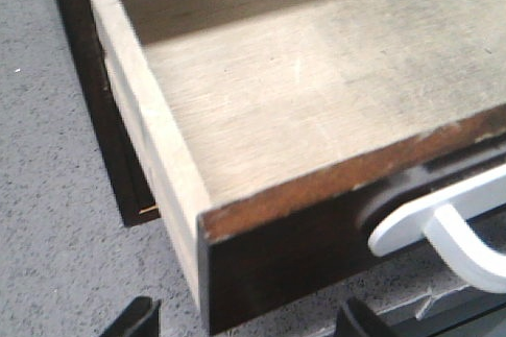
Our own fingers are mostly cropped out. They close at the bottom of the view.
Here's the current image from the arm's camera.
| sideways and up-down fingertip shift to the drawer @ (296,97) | Right: 2.6 cm, up: 2.5 cm. |
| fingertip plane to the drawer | 15.5 cm. |
